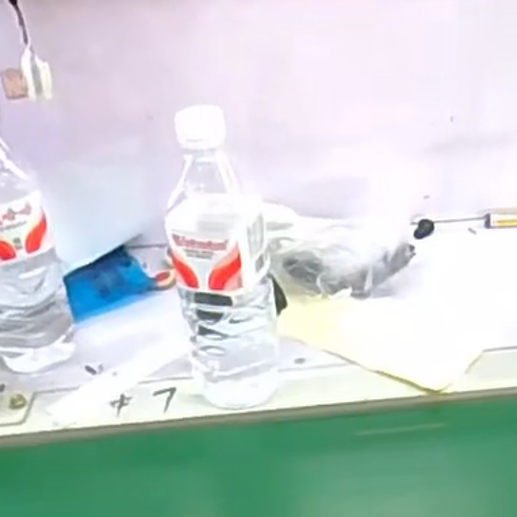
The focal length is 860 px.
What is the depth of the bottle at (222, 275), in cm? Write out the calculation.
Opposite edges: (192, 106), (241, 409)
Actual size ≈ 22.3 cm
Size in the image = √((241 - 192)² + (409 - 106)²) = 307 px
Depth = focal length × actual size / size in the image = 860 × 22.3 / 307 = 62.5 cm
